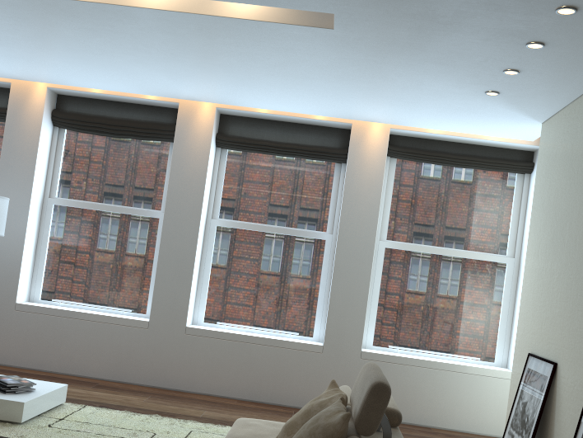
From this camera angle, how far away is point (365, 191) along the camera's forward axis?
7609 millimetres

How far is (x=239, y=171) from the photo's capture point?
807 cm

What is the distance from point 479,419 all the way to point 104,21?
5.18 m

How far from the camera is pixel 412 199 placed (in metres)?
7.95

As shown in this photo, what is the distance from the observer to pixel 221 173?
26.5 feet

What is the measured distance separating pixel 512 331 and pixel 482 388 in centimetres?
73

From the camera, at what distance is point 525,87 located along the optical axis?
5.56 meters

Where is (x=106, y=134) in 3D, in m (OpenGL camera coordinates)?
(-2.04, 0.92, -8.07)

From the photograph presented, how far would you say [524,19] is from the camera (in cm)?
426

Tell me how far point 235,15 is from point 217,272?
12.0ft

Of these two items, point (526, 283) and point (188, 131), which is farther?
point (188, 131)

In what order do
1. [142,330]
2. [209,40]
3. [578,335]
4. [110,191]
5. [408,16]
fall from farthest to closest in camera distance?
[110,191]
[142,330]
[209,40]
[578,335]
[408,16]

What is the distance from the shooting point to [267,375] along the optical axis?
751 centimetres

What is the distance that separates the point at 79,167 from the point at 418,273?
12.9 ft

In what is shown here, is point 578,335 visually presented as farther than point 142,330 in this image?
No

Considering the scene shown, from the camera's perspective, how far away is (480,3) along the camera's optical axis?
13.5 ft

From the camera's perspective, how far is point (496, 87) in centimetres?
567

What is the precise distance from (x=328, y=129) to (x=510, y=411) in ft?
11.7

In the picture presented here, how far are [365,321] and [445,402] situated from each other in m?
1.15

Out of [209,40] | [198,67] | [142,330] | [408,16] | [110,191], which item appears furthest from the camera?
[110,191]

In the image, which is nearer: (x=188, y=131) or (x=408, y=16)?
(x=408, y=16)

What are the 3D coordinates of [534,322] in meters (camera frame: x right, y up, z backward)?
(1.99, -0.84, -5.96)

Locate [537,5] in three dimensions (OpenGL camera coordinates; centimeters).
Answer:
(134, 116, -404)
